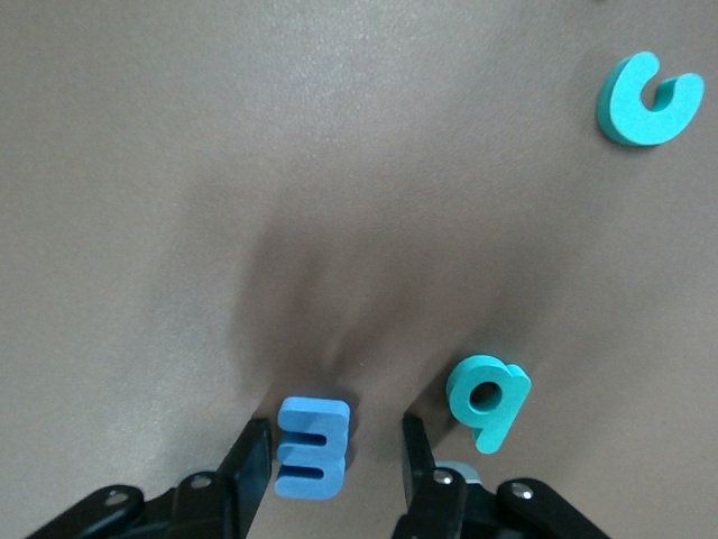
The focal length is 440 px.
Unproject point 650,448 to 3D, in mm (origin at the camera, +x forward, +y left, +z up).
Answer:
(155, -104, -63)

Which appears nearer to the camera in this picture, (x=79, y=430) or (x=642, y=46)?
(x=642, y=46)

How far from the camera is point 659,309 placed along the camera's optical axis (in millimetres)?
141

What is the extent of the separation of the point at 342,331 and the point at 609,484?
115 millimetres

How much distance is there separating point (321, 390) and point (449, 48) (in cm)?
11.3

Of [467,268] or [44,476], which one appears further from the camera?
[44,476]

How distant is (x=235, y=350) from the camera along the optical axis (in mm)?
145

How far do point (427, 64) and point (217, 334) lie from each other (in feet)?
0.345

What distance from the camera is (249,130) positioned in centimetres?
12.6

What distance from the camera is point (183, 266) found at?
0.137m

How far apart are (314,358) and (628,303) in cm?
10.5

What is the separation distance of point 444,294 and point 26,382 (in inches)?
5.71

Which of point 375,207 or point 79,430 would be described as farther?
point 79,430

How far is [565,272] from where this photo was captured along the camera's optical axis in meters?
0.138

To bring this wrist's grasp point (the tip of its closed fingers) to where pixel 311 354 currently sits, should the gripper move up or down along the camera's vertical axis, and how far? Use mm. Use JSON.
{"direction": "up", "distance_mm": 36}

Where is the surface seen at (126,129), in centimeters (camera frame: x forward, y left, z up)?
(12.6, 6.9, 4.2)

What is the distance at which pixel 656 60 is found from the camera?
11.6cm

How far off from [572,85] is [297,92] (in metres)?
0.079

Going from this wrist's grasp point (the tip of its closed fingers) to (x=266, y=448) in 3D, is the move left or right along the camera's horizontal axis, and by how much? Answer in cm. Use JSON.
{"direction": "left", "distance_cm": 2.4}

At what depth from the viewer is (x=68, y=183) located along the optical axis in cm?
13.0

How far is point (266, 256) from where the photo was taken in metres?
0.136

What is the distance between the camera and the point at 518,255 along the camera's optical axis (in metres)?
0.136

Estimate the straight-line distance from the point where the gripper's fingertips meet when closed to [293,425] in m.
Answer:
0.026

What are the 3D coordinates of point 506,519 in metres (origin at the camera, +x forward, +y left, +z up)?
(0.102, -0.034, -0.058)

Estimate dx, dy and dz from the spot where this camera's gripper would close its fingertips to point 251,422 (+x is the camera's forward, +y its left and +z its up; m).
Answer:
(-0.012, 0.028, 0.010)
